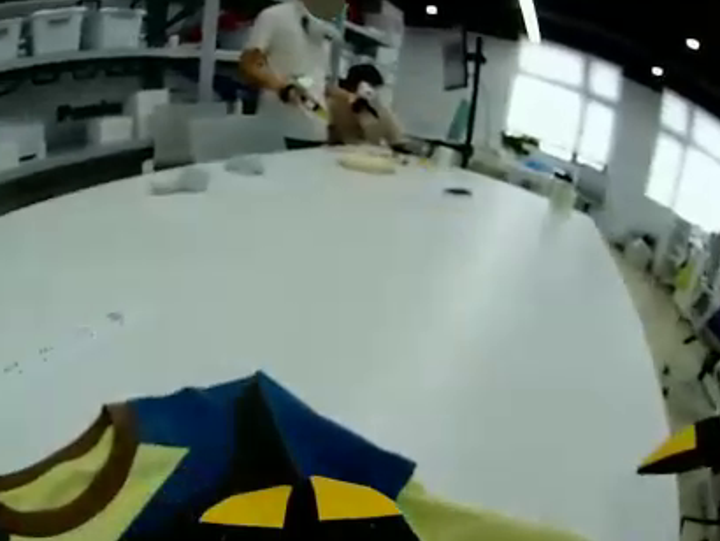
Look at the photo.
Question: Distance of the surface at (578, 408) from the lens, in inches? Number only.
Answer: 12.4

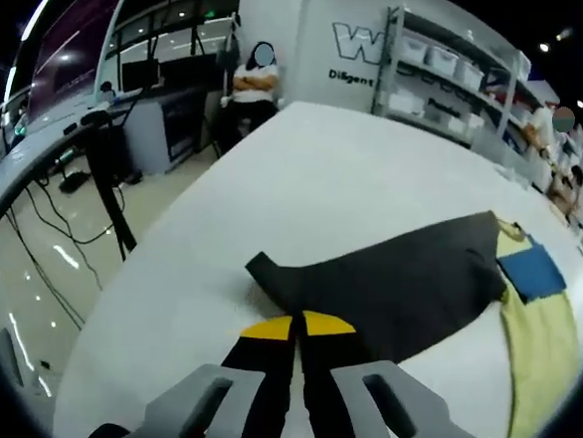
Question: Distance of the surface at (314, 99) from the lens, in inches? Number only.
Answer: 87.7

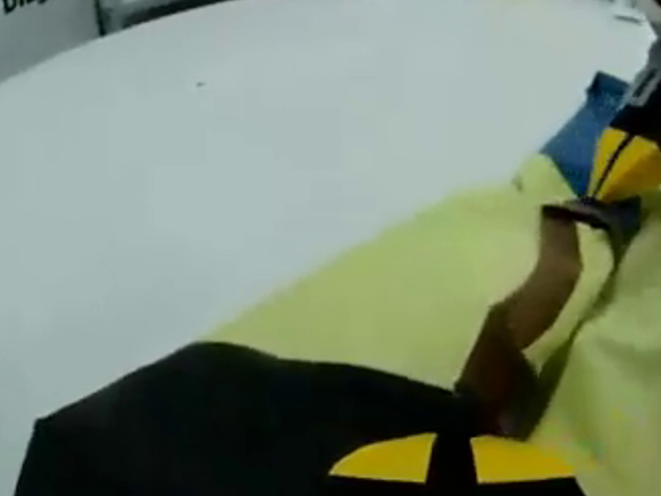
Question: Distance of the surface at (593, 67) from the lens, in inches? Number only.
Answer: 19.0

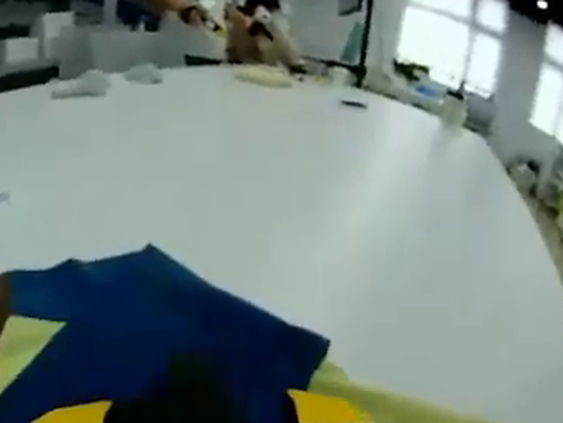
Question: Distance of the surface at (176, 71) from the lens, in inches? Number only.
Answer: 45.4

